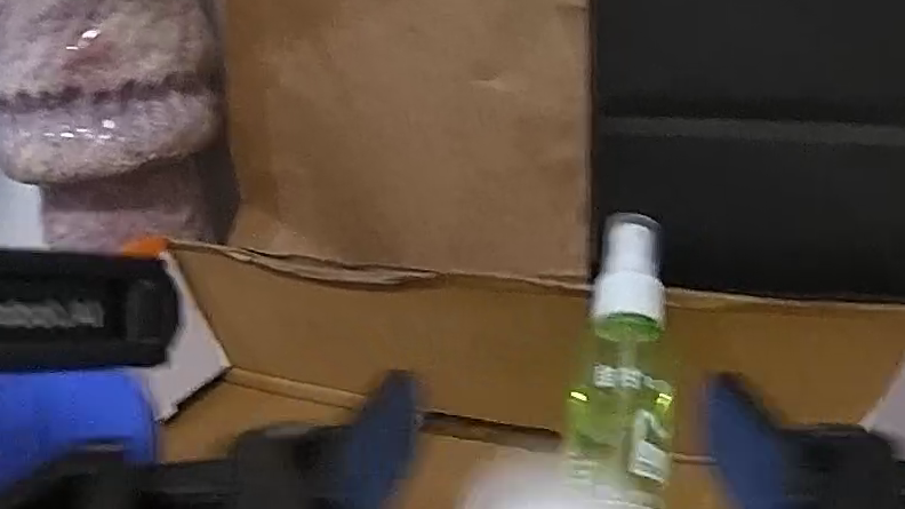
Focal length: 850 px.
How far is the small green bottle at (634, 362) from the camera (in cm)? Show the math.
True size ≈ 2.8 cm
Edges: (583, 357), (671, 367)
Size in the image = sqrt((671 - 583)^2 + (367 - 357)^2) = 89 px
Depth = focal length * true size / size in the image = 850 * 2.8 / 89 = 26.7 cm
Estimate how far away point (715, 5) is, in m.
0.291
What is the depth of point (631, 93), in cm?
30.5
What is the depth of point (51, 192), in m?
0.390
